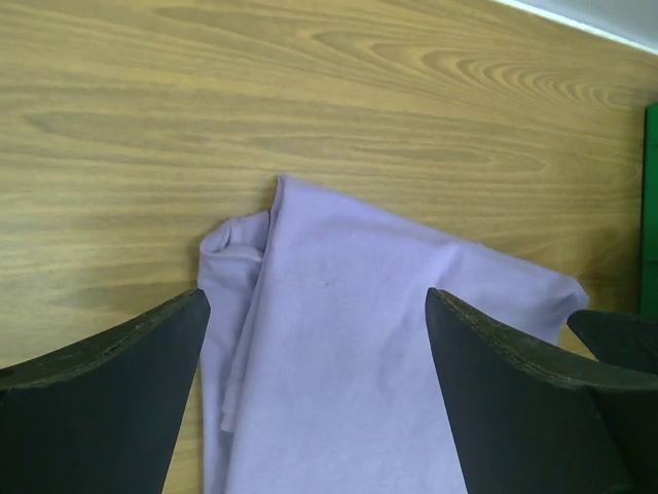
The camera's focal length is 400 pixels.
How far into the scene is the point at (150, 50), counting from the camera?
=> 22.6 cm.
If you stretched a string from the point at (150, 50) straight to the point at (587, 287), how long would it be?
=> 42.1 cm.
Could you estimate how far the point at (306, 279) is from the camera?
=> 24.5 cm.
